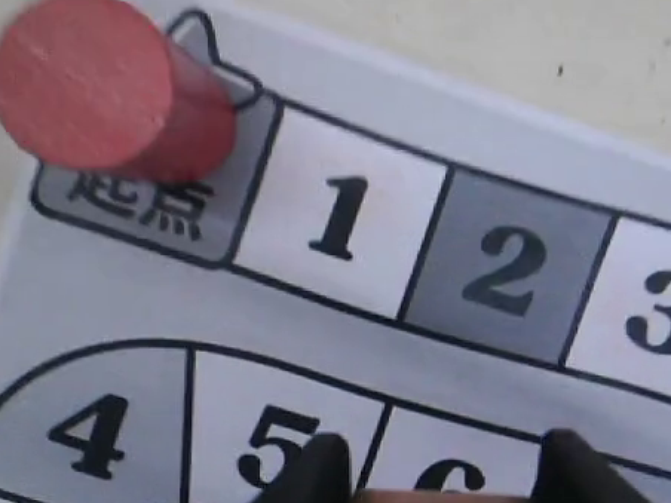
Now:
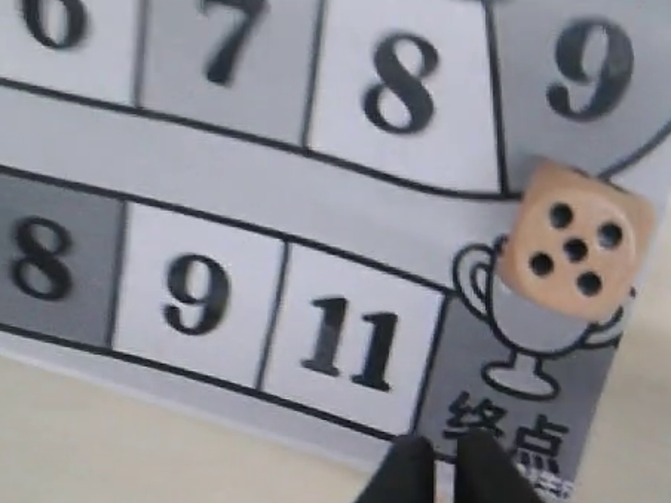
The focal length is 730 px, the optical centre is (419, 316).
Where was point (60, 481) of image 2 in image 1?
out of view
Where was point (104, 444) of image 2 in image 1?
out of view
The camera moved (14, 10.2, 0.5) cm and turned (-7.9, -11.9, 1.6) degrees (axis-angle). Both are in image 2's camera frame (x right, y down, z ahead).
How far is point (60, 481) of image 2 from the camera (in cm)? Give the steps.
In image 1: out of view, so can't triangulate
Depth by eye ~ 23.3 cm
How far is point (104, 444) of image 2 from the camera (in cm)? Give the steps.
In image 1: out of view, so can't triangulate
Depth by eye ~ 22.8 cm
